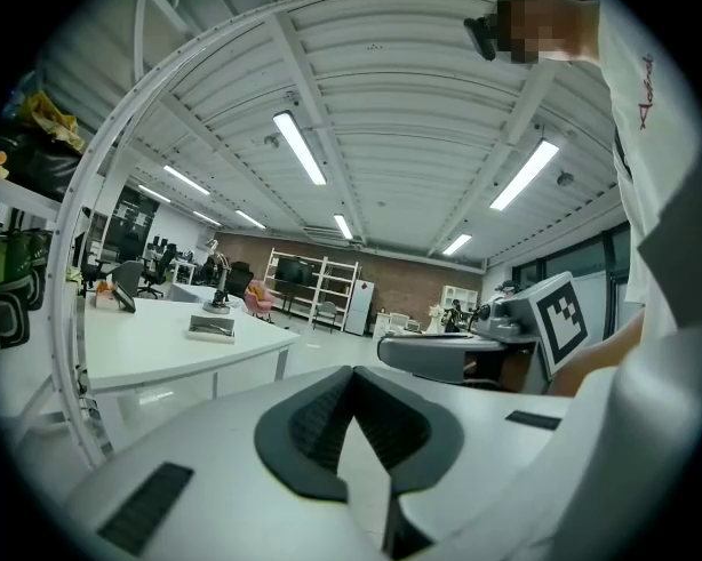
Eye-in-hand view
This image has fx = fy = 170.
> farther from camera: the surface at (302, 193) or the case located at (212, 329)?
surface at (302, 193)
